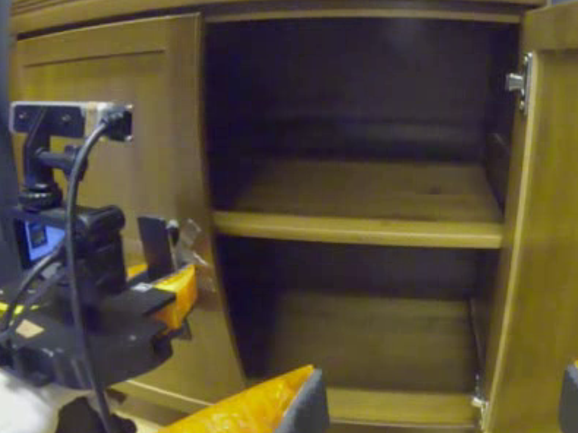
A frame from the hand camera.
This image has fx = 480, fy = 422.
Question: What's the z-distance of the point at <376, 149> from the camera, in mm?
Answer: 608mm.

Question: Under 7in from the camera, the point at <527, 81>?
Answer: No.

